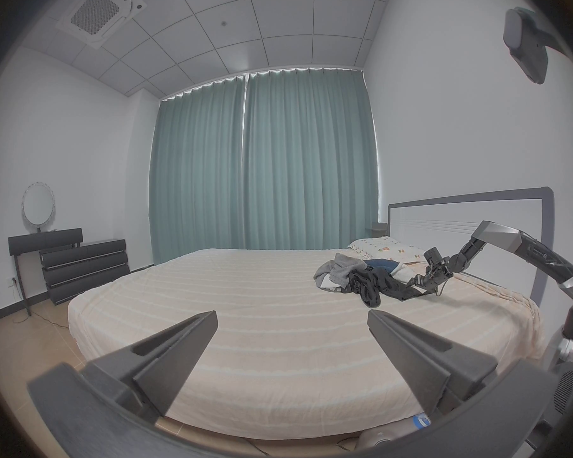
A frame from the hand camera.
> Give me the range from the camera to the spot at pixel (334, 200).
It's 190 centimetres away.
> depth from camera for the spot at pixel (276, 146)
Looks like 191 centimetres.
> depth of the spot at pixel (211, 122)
It's 198 centimetres away.
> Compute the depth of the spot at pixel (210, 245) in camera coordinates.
Somewhere near 211 centimetres.
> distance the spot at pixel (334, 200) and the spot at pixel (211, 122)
The distance is about 203 centimetres.
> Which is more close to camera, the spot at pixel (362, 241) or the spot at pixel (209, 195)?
The spot at pixel (362, 241) sits closer.
